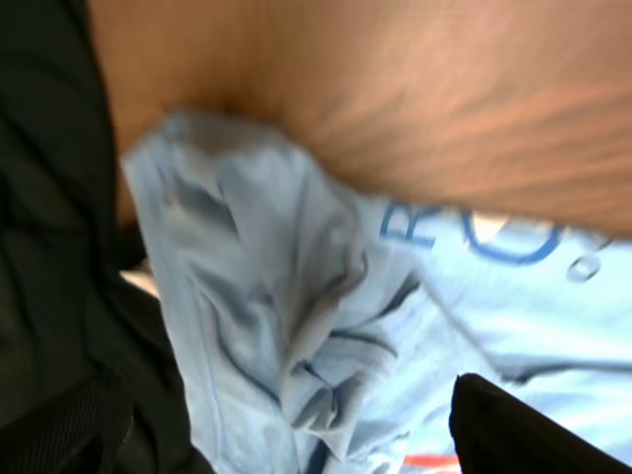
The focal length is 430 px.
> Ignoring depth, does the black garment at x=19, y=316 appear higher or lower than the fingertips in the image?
In the image, the black garment at x=19, y=316 appears higher than the fingertips.
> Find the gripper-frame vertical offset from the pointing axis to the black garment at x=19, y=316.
The gripper's vertical error to the black garment at x=19, y=316, expressed in its own frame, is 9.3cm down.
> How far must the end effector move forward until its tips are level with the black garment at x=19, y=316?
Along the tool axis, the black garment at x=19, y=316 sits beyond the tool tip by 15.2cm.
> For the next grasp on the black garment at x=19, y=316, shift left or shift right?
For alignment with the black garment at x=19, y=316, the direction of travel is left.
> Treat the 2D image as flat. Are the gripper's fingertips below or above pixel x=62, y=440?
The gripper's fingertips appear above pixel x=62, y=440 in the 2D image.
